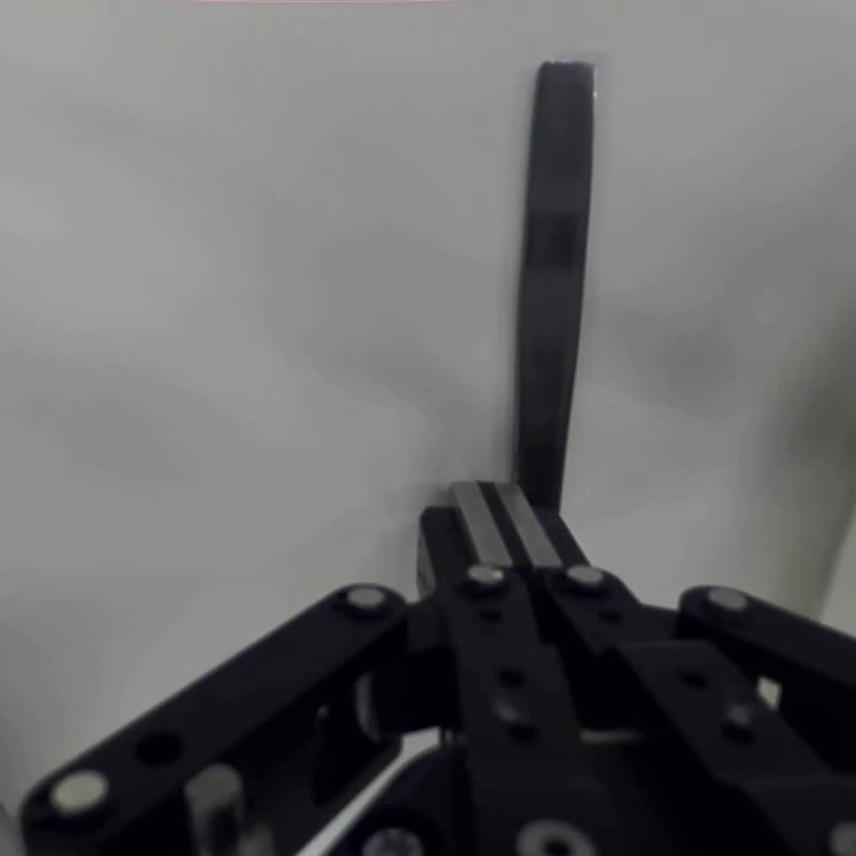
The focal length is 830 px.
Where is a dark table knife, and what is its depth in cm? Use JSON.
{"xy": [558, 242], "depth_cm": 15.5}
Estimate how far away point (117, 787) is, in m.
0.085
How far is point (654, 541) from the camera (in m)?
0.168
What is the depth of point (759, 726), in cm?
8.7
